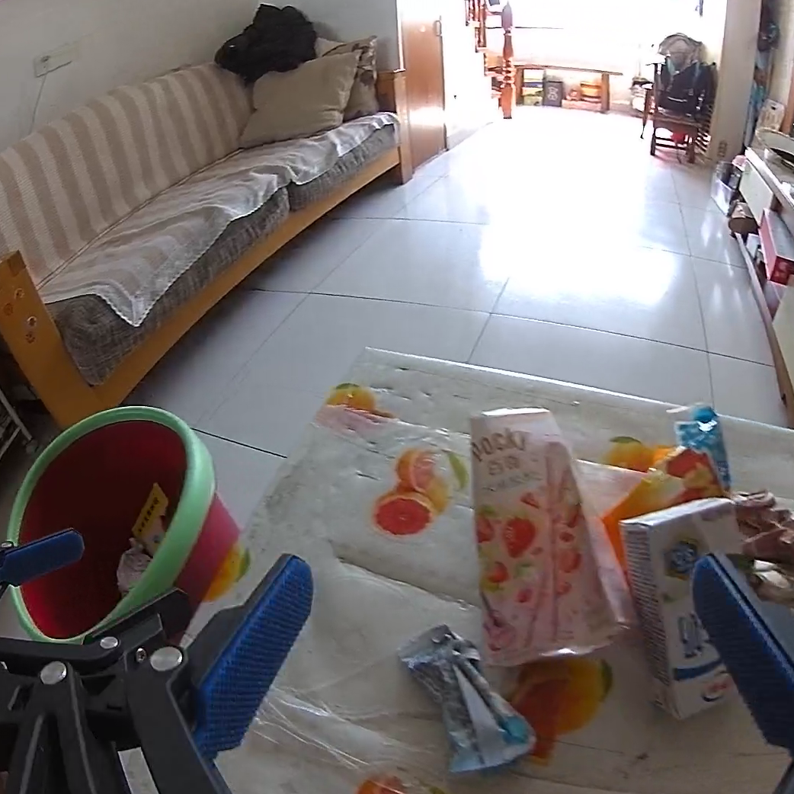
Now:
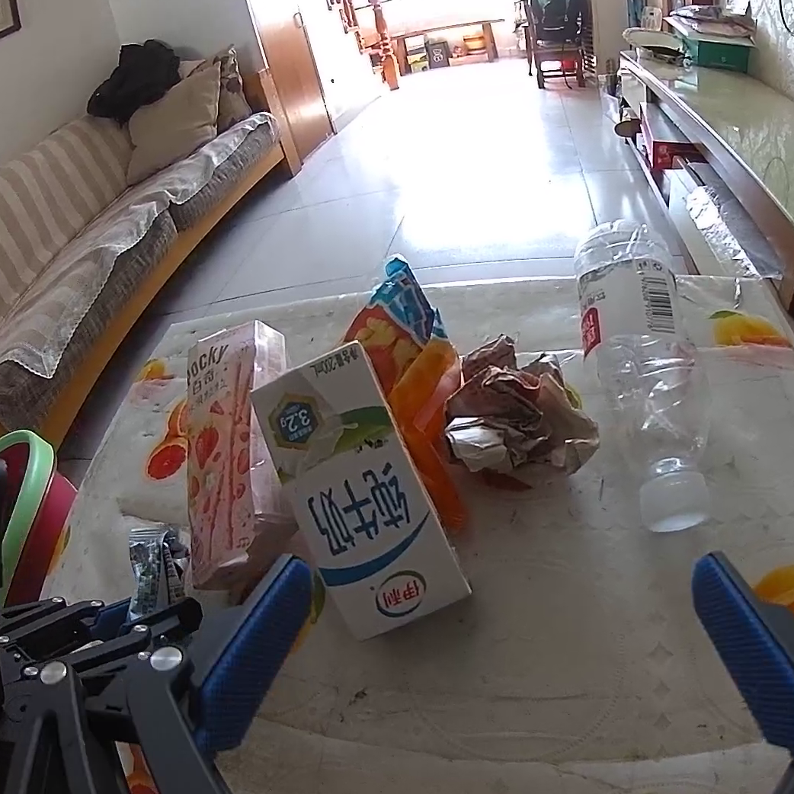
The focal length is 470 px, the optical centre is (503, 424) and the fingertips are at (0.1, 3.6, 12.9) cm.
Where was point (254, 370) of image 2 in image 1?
[571, 472]
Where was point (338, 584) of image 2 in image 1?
[683, 679]
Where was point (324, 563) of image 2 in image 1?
[677, 664]
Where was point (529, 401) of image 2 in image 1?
out of view
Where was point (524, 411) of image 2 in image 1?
[791, 560]
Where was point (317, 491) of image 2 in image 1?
[687, 612]
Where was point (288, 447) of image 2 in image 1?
[673, 576]
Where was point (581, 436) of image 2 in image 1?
out of view
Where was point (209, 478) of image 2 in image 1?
[528, 571]
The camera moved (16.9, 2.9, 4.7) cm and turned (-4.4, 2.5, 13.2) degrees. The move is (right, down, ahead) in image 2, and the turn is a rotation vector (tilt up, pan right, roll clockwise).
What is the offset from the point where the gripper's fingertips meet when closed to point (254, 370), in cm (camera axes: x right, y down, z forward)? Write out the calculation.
Same point in image 1: (571, 472)
Lens distortion: too large to triangulate
Depth by eye: about 23.1 cm
Right of the camera: about -13.7 cm
Down from the camera: about -2.9 cm
Offset = (right, down, depth) - fingertips = (-13.7, -2.9, 23.1) - (0.1, 3.6, 12.9) = (-13.8, -6.5, 10.2) cm
Would the fingertips close on that exact spot? no
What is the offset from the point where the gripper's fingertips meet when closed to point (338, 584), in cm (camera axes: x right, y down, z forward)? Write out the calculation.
Same point in image 1: (683, 679)
Lens distortion: too large to triangulate
Depth by eye: about 16.4 cm
Right of the camera: about -6.3 cm
Down from the camera: about 6.1 cm
Offset = (right, down, depth) - fingertips = (-6.3, 6.1, 16.4) - (0.1, 3.6, 12.9) = (-6.4, 2.5, 3.5) cm
Would the fingertips close on that exact spot? no
